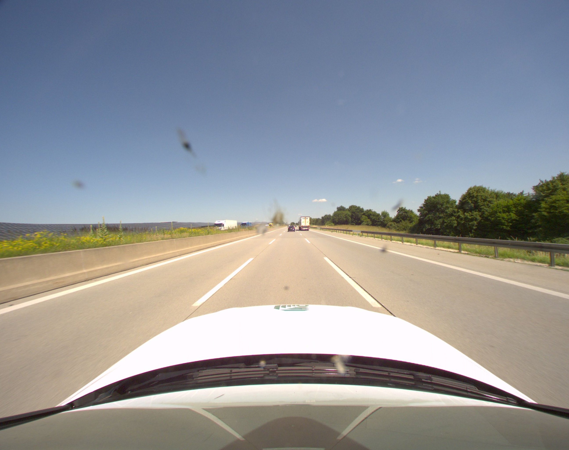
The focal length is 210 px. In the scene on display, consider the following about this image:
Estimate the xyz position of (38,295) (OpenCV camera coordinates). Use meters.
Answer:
(-5.96, 1.68, 5.08)

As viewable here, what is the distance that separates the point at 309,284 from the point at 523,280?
5593mm

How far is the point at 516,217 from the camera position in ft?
122

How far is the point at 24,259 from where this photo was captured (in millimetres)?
5008

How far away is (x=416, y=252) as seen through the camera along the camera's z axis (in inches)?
445

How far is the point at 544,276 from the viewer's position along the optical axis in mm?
5883

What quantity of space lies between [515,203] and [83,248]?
188ft

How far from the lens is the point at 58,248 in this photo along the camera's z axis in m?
6.28

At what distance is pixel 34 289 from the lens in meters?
5.03

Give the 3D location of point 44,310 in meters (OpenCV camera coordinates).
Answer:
(-4.72, 1.65, 4.12)

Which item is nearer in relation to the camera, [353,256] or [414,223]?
[353,256]

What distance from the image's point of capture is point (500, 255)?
9.86 metres

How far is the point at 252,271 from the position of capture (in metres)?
7.27

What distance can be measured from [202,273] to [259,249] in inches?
288

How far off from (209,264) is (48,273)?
4534 mm

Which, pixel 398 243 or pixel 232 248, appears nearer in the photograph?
pixel 232 248

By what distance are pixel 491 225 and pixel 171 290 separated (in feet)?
178

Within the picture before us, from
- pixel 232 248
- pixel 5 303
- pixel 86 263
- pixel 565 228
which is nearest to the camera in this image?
pixel 5 303

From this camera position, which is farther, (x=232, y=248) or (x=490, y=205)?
(x=490, y=205)

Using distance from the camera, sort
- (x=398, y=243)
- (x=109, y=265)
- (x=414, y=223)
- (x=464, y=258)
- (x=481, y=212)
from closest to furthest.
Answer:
(x=109, y=265) → (x=464, y=258) → (x=398, y=243) → (x=481, y=212) → (x=414, y=223)

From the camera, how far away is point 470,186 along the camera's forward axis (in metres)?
46.9

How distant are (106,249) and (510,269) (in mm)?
13387

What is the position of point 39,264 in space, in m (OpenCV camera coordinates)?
(-6.17, 1.00, 5.27)
